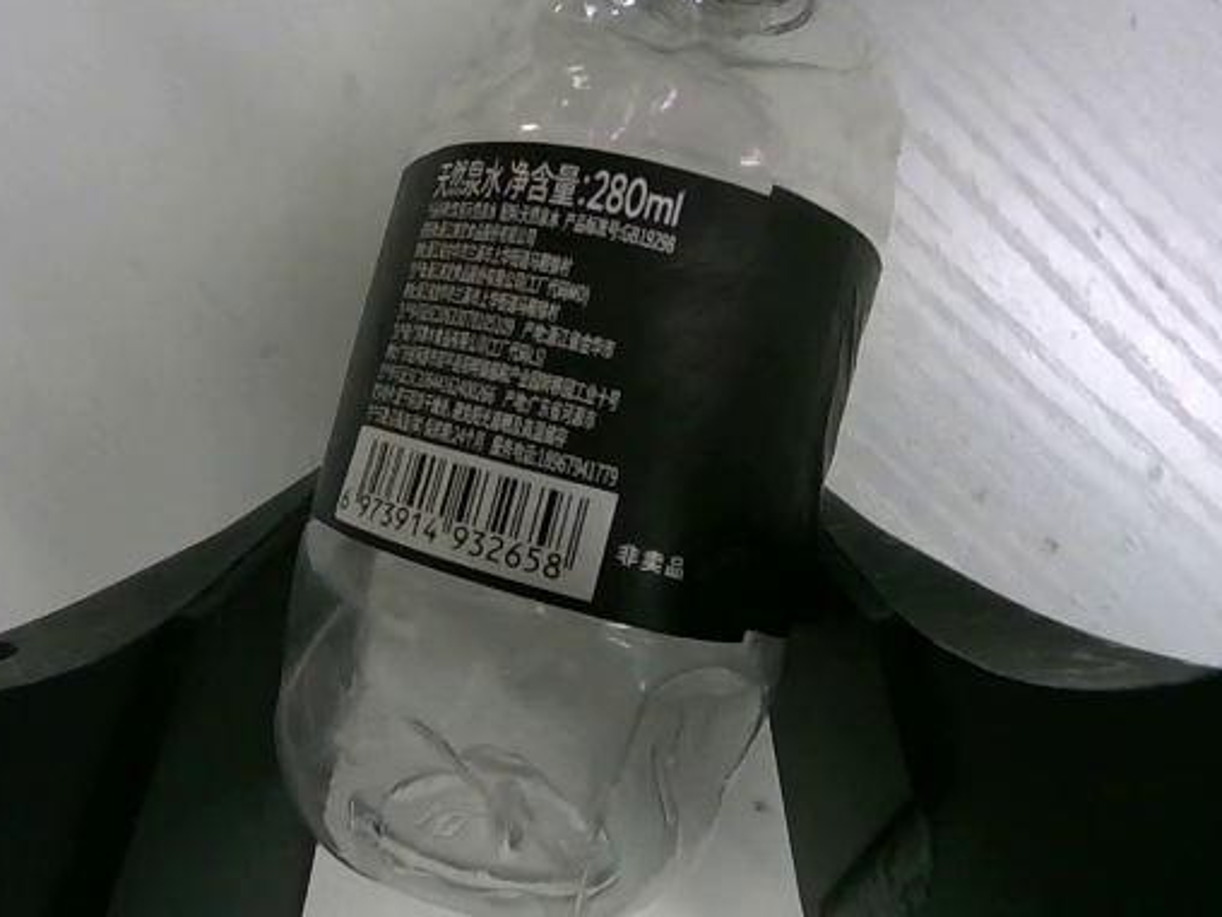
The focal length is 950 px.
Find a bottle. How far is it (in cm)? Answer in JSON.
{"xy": [552, 566], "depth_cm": 8.6}
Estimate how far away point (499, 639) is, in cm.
8.2
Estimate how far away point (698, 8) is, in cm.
10.3
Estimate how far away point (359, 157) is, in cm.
15.0
